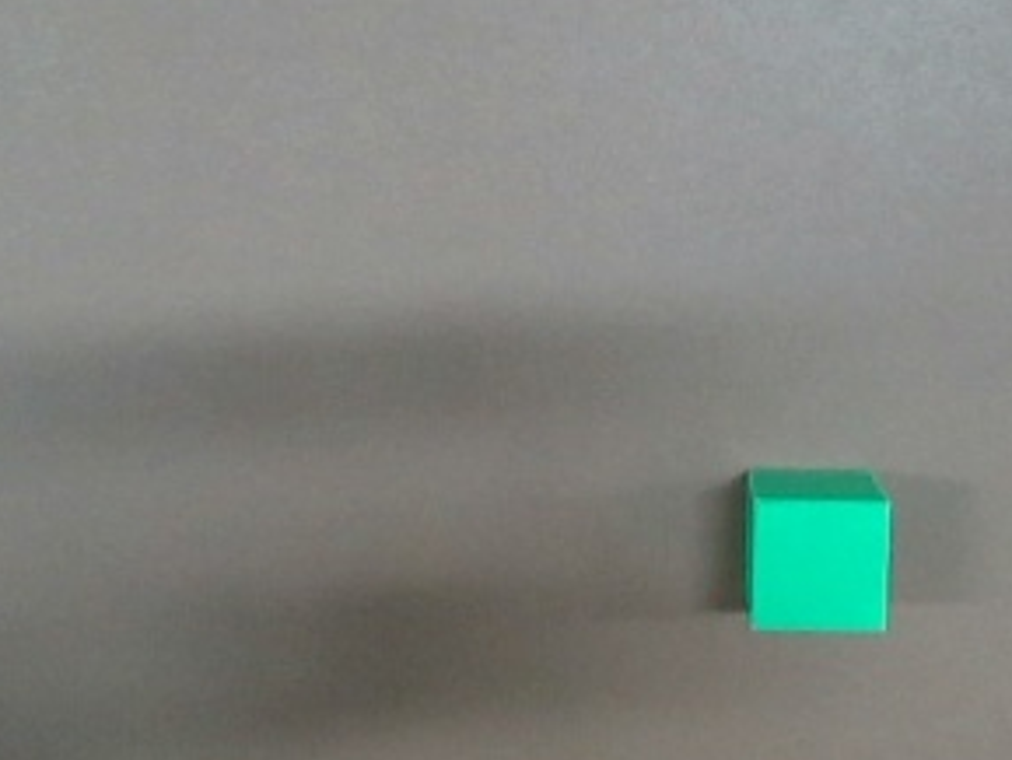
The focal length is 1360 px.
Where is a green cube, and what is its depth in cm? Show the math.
Location: (824, 523)
Edge pixels: (751, 551), (891, 551)
Apparent size = 891 - 751 = 140 px
Actual size ~ 3.6 cm
Distance = focal length * actual size / apparent size = 1360 * 3.6 / 140 = 35.0 cm
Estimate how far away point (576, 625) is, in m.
0.385
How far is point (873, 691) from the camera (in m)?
0.385
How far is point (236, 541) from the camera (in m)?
0.384
